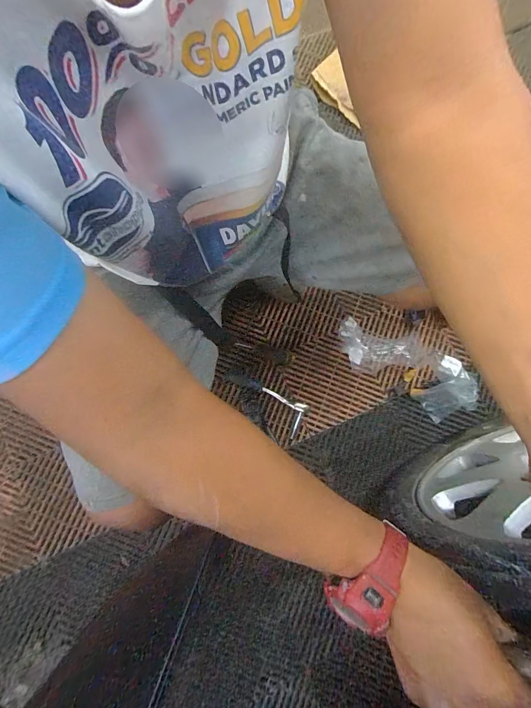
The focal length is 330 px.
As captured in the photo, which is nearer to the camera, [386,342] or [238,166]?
[238,166]

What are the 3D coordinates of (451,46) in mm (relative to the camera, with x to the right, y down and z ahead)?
(105, -174, 185)

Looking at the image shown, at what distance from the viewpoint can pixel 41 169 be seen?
182 mm

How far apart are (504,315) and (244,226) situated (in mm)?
254

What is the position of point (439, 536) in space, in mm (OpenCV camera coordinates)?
(229, 240, 431)

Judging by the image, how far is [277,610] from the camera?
2.221ft

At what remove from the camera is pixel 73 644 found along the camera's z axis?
60.2 centimetres

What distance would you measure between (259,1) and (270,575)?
2.837 ft

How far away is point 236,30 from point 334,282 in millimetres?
321

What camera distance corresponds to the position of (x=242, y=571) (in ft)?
2.347

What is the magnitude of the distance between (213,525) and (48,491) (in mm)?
655

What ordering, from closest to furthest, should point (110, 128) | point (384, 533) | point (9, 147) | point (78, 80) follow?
point (9, 147) < point (78, 80) < point (110, 128) < point (384, 533)

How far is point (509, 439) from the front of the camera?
64.8 centimetres

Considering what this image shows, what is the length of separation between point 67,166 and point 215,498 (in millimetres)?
221

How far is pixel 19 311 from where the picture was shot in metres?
0.156

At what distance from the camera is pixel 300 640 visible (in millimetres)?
662

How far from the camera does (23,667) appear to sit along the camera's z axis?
61.3 cm

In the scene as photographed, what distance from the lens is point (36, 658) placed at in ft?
2.042

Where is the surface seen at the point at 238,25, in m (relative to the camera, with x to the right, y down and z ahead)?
(-0.017, -0.208, 0.207)

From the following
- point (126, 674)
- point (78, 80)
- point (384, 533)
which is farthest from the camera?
point (126, 674)

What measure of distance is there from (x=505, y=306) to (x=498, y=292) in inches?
0.41

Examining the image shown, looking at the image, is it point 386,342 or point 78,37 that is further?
point 386,342

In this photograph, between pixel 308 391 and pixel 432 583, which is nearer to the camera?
pixel 432 583
